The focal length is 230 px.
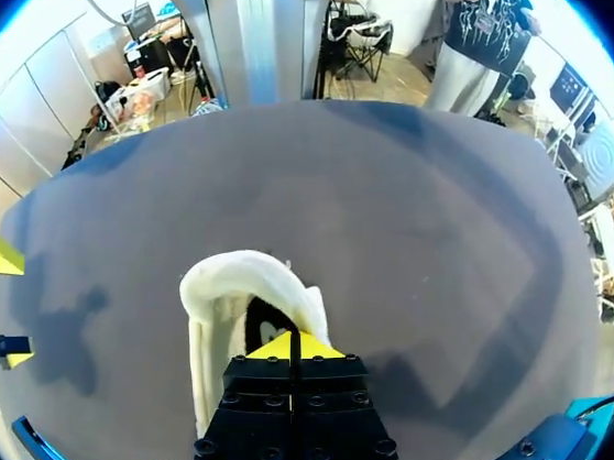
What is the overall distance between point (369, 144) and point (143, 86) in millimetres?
2093

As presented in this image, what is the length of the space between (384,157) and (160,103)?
214.5 cm

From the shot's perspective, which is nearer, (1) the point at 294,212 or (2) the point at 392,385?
(2) the point at 392,385

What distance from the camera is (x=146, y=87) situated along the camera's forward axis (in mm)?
1319

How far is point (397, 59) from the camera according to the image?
2.07 meters

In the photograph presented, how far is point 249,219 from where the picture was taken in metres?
0.23

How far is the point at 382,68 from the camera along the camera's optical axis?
6.191 ft

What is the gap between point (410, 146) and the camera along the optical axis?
0.28m

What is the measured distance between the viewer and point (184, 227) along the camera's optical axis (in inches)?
8.58

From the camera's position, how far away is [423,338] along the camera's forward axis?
0.595ft

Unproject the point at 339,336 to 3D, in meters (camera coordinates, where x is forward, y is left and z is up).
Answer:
(0.182, -0.028, -0.089)

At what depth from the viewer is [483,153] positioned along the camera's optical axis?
11.86 inches

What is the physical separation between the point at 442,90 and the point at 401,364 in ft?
4.73

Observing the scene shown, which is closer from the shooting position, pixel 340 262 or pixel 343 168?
pixel 340 262

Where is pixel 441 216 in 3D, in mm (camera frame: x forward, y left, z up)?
(238, -157, 18)

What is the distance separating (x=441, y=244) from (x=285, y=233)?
168 mm
